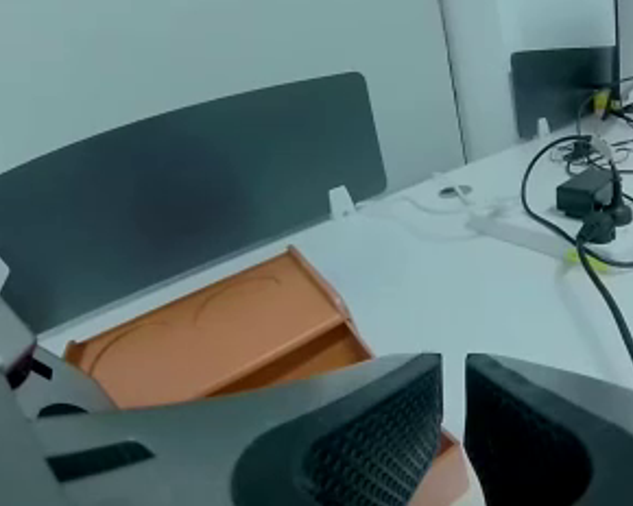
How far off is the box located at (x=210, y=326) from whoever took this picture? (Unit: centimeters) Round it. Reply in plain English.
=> The box located at (x=210, y=326) sits about 29 centimetres away.
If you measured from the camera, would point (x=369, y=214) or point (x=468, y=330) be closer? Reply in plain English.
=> Pretty sure it's point (x=468, y=330).
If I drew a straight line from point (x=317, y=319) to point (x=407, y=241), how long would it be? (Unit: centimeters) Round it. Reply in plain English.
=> It's about 26 centimetres.
